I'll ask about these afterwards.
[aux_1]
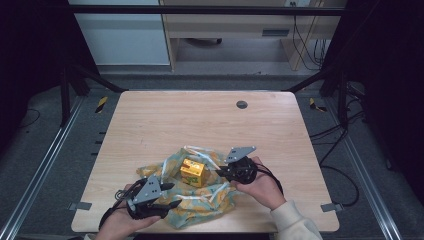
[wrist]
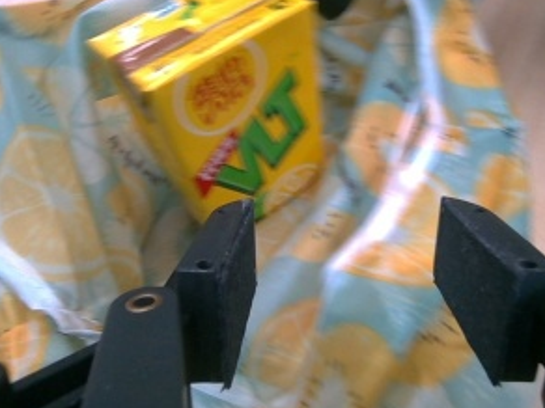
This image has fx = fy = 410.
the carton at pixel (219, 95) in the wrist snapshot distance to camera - 137 mm
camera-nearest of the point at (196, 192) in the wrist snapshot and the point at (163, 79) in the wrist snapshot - The point at (163, 79) in the wrist snapshot
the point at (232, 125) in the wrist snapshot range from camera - 149 mm
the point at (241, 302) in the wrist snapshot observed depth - 86 mm
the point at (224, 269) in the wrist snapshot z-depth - 73 mm
